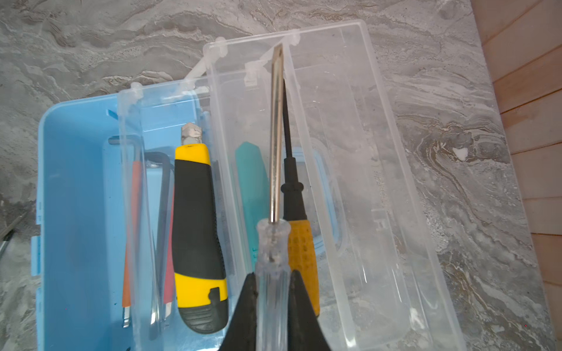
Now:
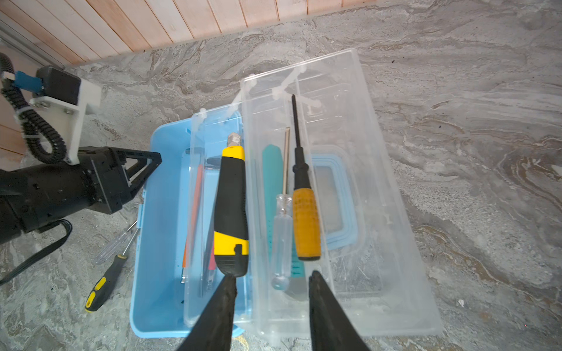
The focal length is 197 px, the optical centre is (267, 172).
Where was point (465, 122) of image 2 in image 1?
[394, 106]
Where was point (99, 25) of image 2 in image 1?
out of view
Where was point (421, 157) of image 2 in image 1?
[358, 141]
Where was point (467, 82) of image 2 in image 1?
[397, 65]
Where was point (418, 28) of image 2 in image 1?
[357, 0]
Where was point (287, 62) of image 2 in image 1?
[216, 18]
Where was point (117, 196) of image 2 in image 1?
moved
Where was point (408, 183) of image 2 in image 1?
[346, 168]
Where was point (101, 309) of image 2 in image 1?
out of view
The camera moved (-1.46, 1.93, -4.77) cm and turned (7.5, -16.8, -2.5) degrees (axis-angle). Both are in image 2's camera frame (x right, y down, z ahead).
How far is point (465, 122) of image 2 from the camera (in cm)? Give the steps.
In image 1: (394, 106)
Lens distortion: small
With the camera's turn undone = (394, 106) rotated by (-7.5, 16.8, 2.5) degrees = (494, 127)
Disparity in x = 494 − 465 = 29 px
Pixels from centre = 494 − 267 = 227 px
Depth = (focal length × move right − pixels from centre × move ahead) / disparity = (197 × (-1.46) − 227 × (-4.77)) / 29 = (-287.62 − (-1082.79)) / 29 = 795.17 / 29 = 27.4 cm
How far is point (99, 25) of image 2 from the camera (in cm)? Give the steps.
In image 1: out of view, so can't triangulate
Depth by eye ≈ 49.7 cm
